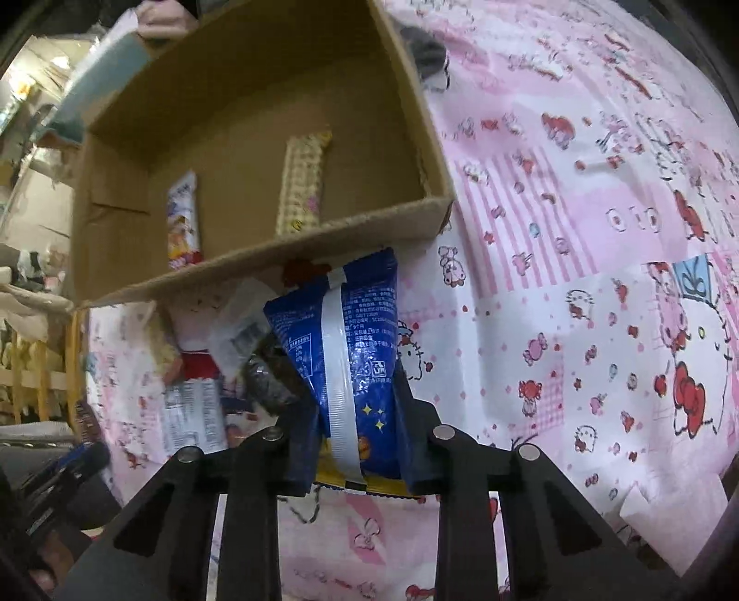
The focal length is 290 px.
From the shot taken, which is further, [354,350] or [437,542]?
[437,542]

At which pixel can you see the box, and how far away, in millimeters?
[239, 177], 203 millimeters

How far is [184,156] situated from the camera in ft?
0.719

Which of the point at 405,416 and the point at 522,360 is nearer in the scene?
the point at 405,416

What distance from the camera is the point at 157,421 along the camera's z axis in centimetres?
20.6

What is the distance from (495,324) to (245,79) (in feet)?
0.891

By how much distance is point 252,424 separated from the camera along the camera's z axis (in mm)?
178

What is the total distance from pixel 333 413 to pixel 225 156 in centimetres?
23.0

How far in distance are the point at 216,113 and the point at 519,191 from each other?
0.898 feet

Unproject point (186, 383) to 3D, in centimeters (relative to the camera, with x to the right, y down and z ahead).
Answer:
(-13.4, 6.0, 18.8)

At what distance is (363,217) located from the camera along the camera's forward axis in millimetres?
90

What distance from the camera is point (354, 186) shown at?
181 millimetres

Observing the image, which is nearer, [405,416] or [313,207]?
[405,416]

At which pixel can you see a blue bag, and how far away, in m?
(356, 365), 0.101 m

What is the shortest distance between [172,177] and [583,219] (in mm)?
354

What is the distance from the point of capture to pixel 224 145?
0.206 meters

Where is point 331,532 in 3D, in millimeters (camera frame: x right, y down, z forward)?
(-17, 149, 145)

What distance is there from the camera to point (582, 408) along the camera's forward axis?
4.74 inches

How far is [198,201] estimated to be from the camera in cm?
21.5
